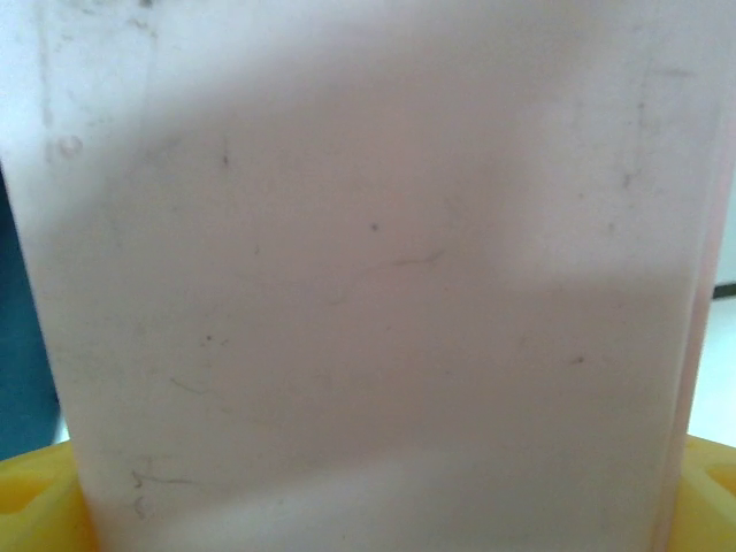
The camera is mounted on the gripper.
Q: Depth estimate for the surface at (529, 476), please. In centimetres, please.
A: 6.1 cm
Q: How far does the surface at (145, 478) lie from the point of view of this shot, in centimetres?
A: 6.1 cm
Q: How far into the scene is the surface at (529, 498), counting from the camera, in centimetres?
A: 6.2 cm
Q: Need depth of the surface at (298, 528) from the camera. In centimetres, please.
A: 6.3 cm
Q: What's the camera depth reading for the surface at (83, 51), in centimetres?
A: 4.9 cm
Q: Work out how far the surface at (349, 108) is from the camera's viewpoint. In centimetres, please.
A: 5.0 cm
